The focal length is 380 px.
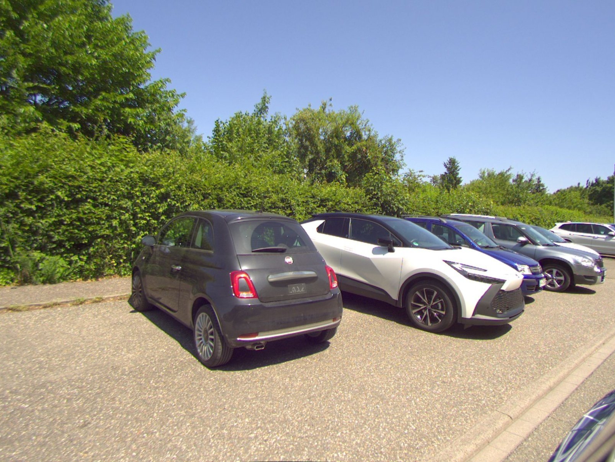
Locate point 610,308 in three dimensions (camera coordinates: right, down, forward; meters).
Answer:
(5.76, 1.41, 7.56)

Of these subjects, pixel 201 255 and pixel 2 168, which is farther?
pixel 2 168

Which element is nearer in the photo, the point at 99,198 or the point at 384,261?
the point at 384,261

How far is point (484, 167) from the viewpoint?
103 ft

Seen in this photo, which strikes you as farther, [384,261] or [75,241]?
[75,241]

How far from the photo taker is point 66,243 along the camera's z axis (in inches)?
268

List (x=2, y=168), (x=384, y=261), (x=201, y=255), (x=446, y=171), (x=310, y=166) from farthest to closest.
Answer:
1. (x=446, y=171)
2. (x=310, y=166)
3. (x=2, y=168)
4. (x=384, y=261)
5. (x=201, y=255)

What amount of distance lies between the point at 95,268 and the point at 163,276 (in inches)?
135

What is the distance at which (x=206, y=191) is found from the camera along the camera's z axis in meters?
8.63

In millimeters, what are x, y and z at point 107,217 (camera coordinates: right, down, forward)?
(-3923, -251, 7290)

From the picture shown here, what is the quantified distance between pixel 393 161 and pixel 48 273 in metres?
18.9

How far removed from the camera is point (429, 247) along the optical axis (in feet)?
18.2

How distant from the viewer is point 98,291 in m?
6.03

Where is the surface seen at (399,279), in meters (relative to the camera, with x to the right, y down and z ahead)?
(1.35, 0.68, 5.69)

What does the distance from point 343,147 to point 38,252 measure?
13.2 meters

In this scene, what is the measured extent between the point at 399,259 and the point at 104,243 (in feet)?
18.2

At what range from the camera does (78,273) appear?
6.95 m

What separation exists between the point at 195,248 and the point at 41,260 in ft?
13.8

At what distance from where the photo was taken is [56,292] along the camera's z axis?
5.90 m

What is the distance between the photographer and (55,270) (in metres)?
6.51

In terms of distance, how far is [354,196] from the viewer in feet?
41.1

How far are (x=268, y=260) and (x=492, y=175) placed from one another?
3053 cm

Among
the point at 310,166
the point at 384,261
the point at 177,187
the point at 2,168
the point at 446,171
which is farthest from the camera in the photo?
the point at 446,171
